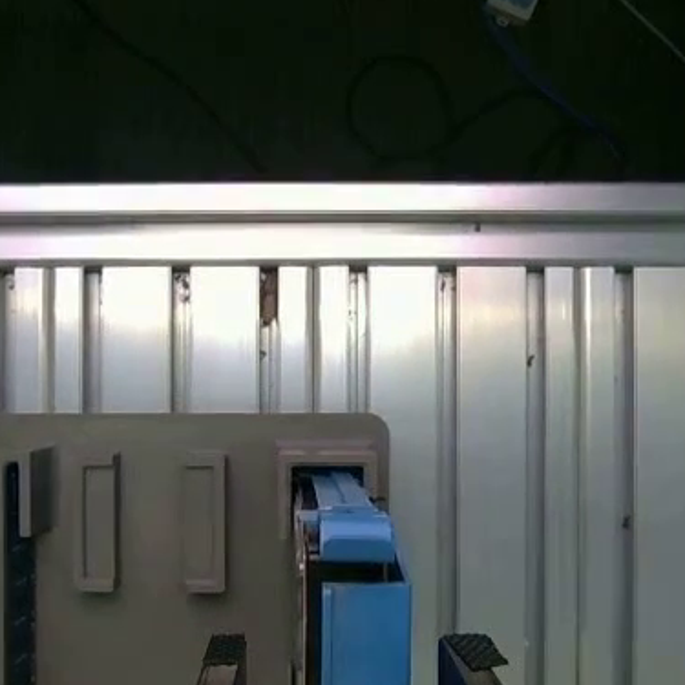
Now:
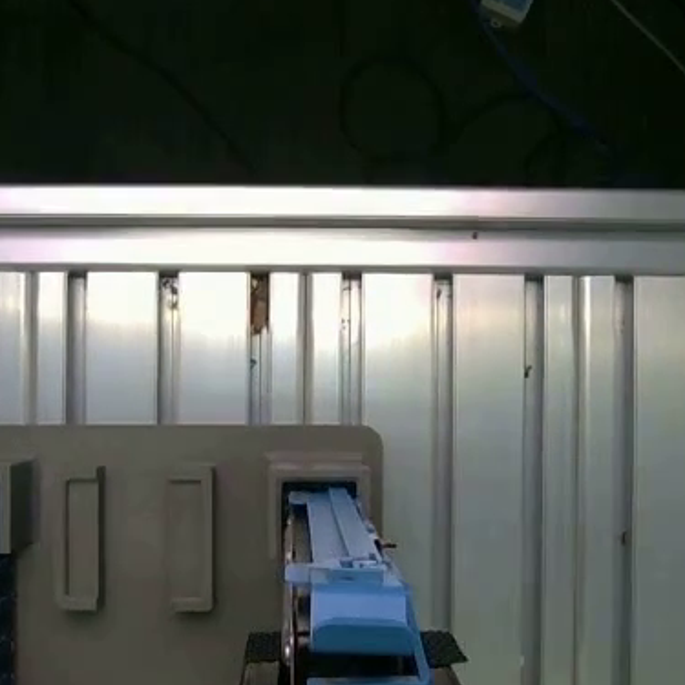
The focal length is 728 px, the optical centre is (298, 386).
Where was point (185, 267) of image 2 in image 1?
[196, 262]
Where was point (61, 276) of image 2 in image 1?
[77, 271]
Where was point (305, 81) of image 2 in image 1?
[314, 80]
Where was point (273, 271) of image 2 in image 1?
[281, 265]
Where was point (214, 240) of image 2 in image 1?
[225, 235]
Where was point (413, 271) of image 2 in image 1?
[418, 263]
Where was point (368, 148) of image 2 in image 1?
[375, 147]
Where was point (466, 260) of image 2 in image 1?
[469, 252]
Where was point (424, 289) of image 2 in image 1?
[429, 281]
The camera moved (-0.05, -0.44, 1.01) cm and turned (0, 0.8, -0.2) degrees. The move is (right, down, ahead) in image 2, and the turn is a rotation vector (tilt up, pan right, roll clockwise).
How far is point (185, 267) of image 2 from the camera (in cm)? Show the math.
Same point in image 1: (196, 262)
Lens distortion: small
With the camera's turn undone = (196, 262) rotated by (0, -0.8, 0.2) degrees = (186, 261)
Disparity in y = 261 - 267 = -6 px, too small to triangulate
Depth: about 31.4 cm
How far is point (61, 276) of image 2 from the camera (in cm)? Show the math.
Same point in image 1: (77, 271)
Lens distortion: small
With the camera's turn undone = (77, 271) rotated by (0, -0.8, 0.2) degrees = (66, 270)
Disparity in y = 270 - 276 = -6 px, too small to triangulate
Depth: about 31.4 cm
